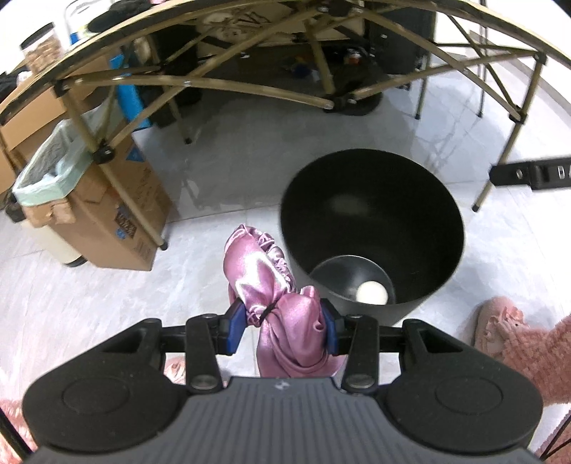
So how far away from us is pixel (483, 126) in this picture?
77.8 centimeters.
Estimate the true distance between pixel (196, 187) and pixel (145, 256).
25.3 centimeters.
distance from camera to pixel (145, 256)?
56.5 centimeters.
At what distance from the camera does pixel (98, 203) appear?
40.3 centimeters.
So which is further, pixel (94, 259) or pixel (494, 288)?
Pixel (94, 259).
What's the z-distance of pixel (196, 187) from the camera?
71.8 centimeters.
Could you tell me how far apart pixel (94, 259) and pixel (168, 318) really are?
26.8 centimeters.
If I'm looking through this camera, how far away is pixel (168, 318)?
52.3 centimeters.
